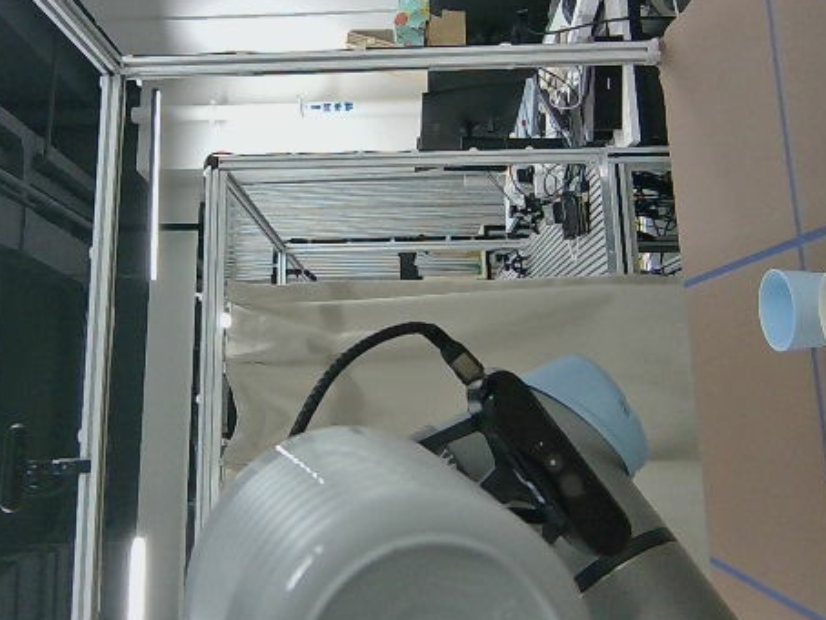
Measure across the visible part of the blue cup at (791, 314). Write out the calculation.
True size ≈ 6.8 cm
Endpoints: (789, 272), (793, 348)
Size in pixels = √((793 - 789)² + (348 - 272)²) = 76 px
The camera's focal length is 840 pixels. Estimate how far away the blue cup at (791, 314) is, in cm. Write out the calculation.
Distance from the camera = focal length · true size / size in pixels = 840 · 6.8 / 76 = 75.2 cm
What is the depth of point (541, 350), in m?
1.85
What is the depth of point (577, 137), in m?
2.22
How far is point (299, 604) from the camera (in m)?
0.23
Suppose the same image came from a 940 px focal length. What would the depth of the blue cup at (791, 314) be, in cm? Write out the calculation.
Distance from the camera = focal length · true size / size in pixels = 940 · 6.8 / 76 = 84.1 cm
